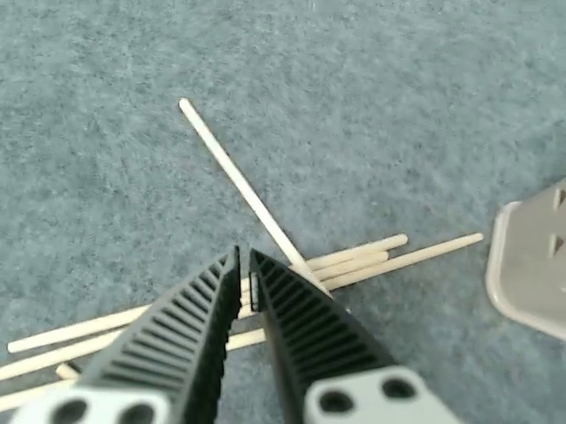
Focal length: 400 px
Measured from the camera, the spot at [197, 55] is 247 mm away.
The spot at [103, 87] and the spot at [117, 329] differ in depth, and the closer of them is the spot at [117, 329].
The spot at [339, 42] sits 272 mm from the camera.
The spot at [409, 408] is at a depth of 70 mm.
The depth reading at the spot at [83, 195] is 201 mm.
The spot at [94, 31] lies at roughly 241 mm from the camera.
